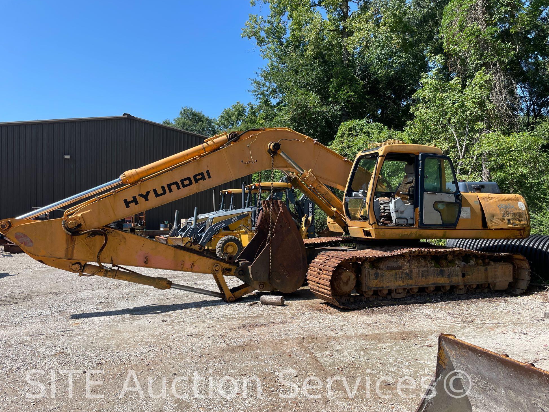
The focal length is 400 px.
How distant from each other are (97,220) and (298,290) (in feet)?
13.9

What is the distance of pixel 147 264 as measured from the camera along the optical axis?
648cm

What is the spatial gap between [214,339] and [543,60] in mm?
25290

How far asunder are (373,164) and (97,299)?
5.94 meters

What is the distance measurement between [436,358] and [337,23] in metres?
25.7

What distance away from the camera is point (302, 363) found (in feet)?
14.0

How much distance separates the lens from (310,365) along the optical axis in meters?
4.21

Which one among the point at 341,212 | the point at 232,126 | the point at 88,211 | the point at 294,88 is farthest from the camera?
the point at 232,126

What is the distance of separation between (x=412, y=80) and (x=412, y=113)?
2.12m

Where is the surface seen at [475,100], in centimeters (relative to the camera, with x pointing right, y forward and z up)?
(724, 1422, 379)

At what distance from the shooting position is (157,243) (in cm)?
654

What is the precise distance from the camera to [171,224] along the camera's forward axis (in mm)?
21977

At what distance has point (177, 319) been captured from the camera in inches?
239

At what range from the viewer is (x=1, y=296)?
8.01m

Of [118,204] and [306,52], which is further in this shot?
[306,52]

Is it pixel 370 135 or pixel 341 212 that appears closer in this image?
pixel 341 212

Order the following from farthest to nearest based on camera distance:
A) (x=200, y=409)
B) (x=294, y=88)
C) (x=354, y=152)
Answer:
(x=294, y=88) > (x=354, y=152) > (x=200, y=409)

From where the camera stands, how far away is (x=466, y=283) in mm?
7575

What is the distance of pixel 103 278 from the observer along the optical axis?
10446mm

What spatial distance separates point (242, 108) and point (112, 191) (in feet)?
125

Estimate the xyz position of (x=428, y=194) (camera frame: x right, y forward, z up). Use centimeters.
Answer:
(280, 719, 22)

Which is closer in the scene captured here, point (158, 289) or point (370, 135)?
point (158, 289)

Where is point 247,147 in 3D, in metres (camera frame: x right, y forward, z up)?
(-0.48, 7.06, 1.05)
